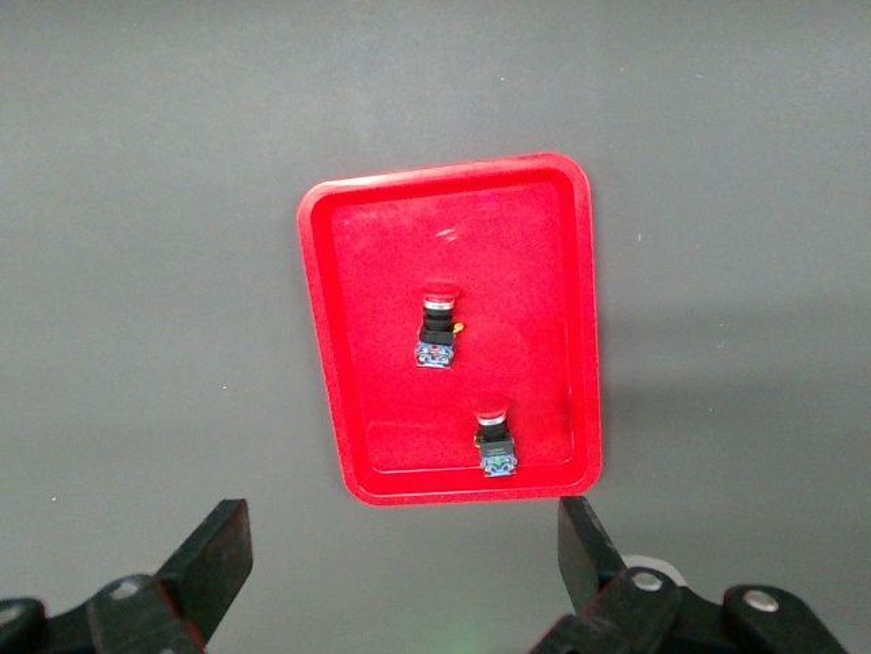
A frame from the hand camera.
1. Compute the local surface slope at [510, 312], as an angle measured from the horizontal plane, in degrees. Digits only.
1
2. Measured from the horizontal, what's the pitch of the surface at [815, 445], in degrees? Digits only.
0
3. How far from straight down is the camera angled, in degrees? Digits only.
15
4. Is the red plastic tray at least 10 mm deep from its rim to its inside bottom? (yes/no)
Yes.
